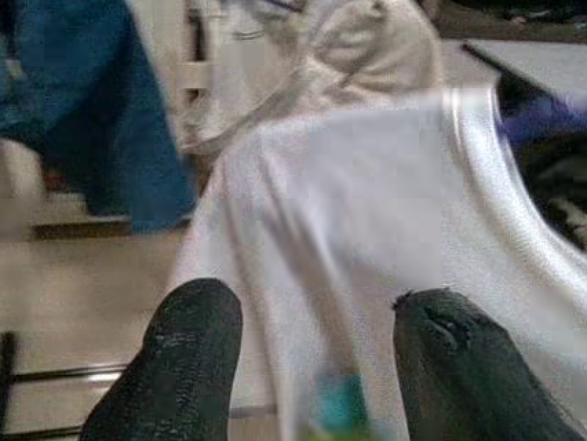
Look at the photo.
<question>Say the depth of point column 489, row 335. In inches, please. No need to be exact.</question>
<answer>3in</answer>
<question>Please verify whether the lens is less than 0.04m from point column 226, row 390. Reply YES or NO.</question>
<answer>NO</answer>
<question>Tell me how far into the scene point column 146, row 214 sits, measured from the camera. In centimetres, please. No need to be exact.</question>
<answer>66cm</answer>
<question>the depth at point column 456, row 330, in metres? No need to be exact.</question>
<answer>0.08m</answer>
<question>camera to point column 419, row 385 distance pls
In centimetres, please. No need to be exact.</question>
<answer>8cm</answer>
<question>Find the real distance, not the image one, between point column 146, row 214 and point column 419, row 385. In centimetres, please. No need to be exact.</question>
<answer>61cm</answer>
